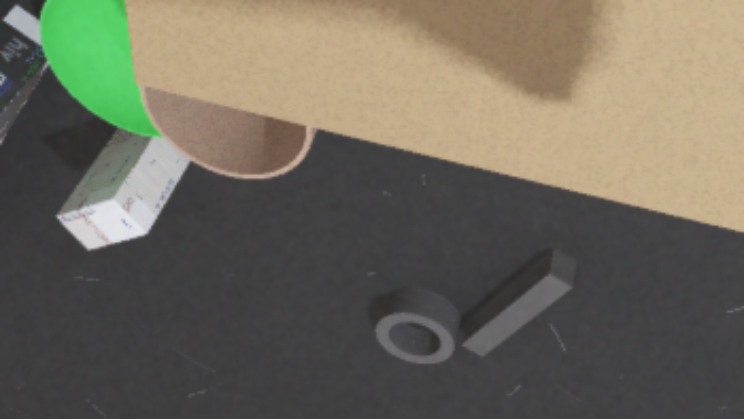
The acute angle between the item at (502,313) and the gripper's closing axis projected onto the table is 58 deg.
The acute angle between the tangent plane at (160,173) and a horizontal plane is 90 deg.
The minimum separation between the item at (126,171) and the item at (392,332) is 5.8 inches.
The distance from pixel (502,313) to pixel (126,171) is 8.5 inches.
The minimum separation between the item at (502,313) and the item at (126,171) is 7.4 inches.
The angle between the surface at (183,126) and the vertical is 1 deg.
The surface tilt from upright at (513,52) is 90 deg.
